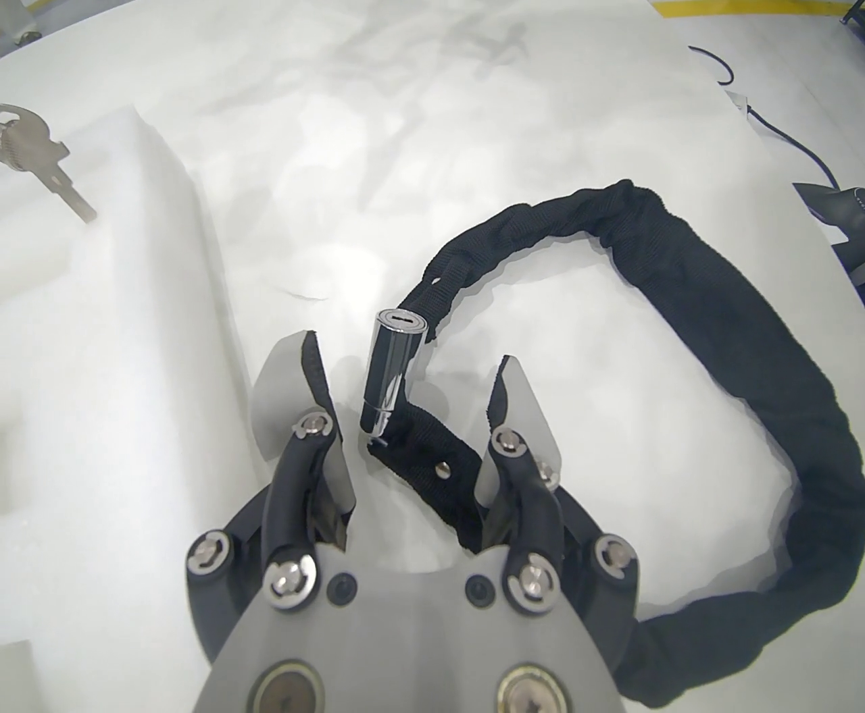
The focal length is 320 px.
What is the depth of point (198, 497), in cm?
11.1
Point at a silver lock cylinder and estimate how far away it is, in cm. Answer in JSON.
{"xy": [401, 330], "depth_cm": 11.0}
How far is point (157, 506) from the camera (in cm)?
10.6
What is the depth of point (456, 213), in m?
0.174
